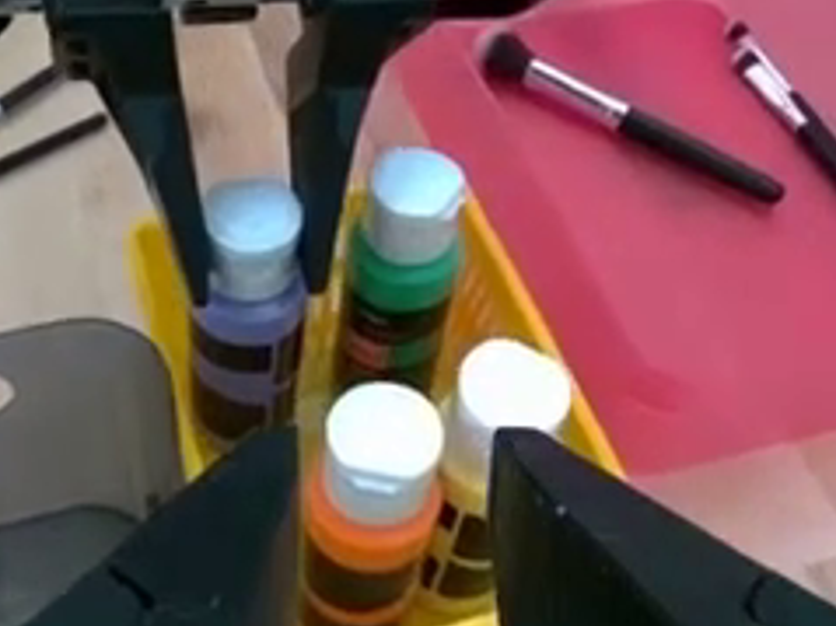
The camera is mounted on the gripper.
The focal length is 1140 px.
As far as I can tell, the white cap at (379, 431) is 260 mm from the camera.
distance from the handle at (676, 145) to the white cap at (379, 431) is roughly 261 mm
To fit around the white cap at (379, 431), the fingers should spread 25 mm.
The red tray at (753, 337) is at a depth of 415 mm.
